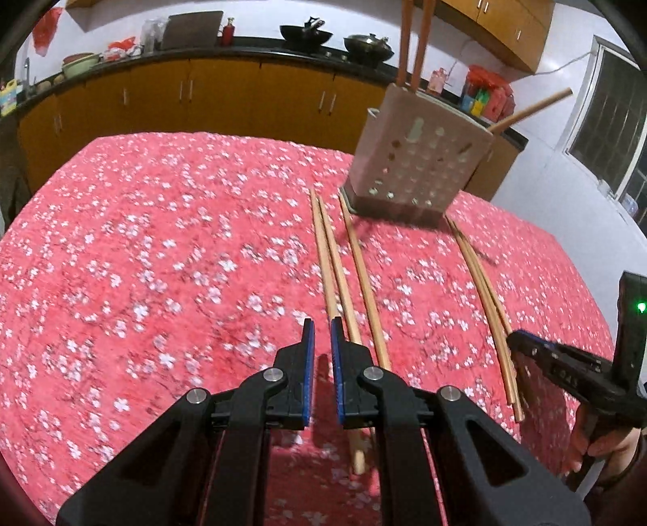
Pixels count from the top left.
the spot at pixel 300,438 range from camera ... 111 millimetres.
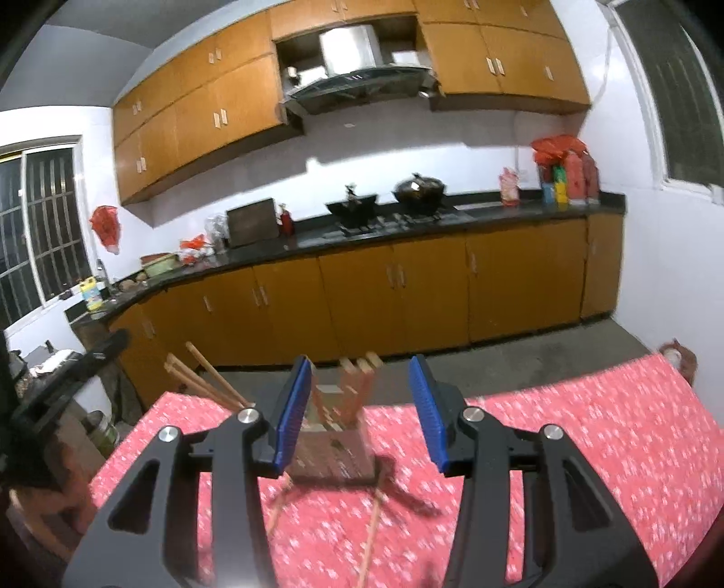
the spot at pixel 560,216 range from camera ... 1183 millimetres.
